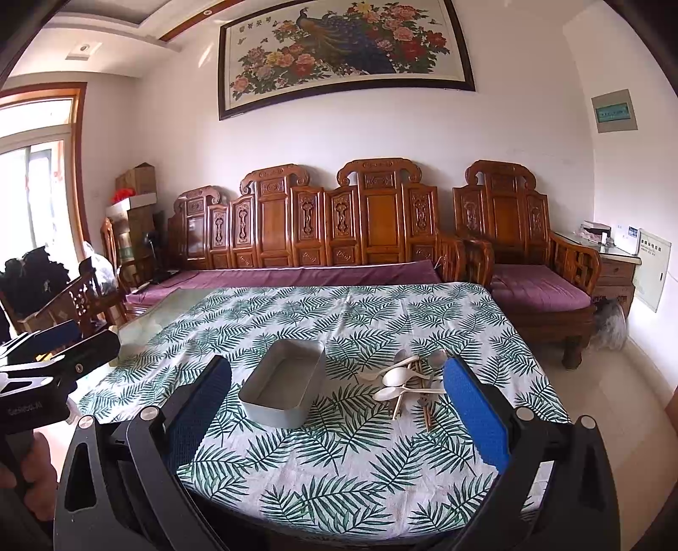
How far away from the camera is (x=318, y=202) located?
5.203 feet

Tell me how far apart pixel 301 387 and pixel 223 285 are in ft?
3.751

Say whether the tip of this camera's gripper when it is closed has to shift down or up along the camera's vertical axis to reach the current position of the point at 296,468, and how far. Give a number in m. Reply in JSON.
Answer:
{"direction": "down", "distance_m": 0.240}

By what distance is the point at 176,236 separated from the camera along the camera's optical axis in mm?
1868

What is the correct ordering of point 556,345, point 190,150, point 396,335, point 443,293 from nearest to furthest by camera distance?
1. point 396,335
2. point 443,293
3. point 556,345
4. point 190,150

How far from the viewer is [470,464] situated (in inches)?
11.30

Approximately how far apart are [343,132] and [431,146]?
0.555m

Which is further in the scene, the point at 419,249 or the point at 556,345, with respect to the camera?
the point at 419,249

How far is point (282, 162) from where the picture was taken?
1597mm

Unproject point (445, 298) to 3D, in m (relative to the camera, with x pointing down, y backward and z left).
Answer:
(0.041, -0.814, -0.356)

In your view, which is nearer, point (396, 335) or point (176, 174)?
point (396, 335)

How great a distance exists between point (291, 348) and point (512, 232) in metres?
1.495

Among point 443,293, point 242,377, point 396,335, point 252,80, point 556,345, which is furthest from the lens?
point 252,80

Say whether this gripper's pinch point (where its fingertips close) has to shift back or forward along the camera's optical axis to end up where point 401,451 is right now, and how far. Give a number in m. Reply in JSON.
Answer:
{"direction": "forward", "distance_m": 0.209}

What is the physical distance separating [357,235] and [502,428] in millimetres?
1547

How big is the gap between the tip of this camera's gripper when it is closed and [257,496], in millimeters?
321

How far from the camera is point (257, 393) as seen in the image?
0.472 metres

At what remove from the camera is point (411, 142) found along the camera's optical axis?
1.396 m

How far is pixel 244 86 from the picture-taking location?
1403 mm

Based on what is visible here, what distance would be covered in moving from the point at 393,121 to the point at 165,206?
1972 mm

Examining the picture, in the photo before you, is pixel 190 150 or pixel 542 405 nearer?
pixel 542 405

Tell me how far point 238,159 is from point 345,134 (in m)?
0.788

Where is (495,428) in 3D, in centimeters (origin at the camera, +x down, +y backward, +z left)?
(4.8, -6.7, -5.3)

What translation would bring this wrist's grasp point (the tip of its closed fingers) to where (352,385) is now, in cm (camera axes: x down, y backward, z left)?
(16.3, -36.9, -2.9)

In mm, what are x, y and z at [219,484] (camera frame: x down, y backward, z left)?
(303, -282, 180)

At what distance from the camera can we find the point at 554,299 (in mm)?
871

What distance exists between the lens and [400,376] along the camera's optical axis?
0.478 metres
